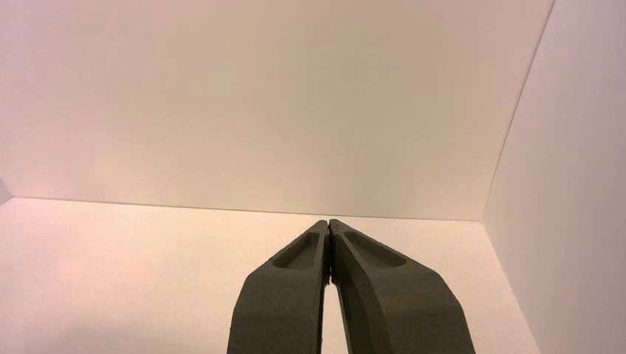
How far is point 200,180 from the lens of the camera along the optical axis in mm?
661

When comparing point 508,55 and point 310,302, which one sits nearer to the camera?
point 310,302

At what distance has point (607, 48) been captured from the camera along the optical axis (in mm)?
376

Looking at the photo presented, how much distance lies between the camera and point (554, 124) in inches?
17.99

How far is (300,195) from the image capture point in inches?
25.72

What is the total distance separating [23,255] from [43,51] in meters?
0.38

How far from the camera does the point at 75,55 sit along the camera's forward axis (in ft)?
1.81

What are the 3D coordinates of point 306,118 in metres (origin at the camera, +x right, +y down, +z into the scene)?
(-0.009, -0.101, 0.562)

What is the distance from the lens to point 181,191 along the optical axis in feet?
2.24

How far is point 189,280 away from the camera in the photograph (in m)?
0.54

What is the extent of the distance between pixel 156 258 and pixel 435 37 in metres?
0.61

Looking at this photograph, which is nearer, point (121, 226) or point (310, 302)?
point (310, 302)

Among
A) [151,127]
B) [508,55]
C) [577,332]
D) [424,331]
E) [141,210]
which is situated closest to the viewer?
[424,331]

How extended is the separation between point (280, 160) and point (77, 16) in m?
0.41

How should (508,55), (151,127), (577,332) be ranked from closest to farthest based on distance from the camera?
(577,332), (508,55), (151,127)

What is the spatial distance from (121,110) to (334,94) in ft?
1.34

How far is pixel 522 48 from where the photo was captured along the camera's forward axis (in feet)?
1.60

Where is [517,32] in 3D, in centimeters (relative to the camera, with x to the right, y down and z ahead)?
(31.6, -22.1, 47.9)

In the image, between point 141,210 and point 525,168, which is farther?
point 141,210

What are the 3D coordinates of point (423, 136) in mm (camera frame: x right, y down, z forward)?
(202, -70, 567)

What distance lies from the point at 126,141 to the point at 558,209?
0.76 m

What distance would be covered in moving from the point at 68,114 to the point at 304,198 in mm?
497

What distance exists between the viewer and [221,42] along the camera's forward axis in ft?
1.67
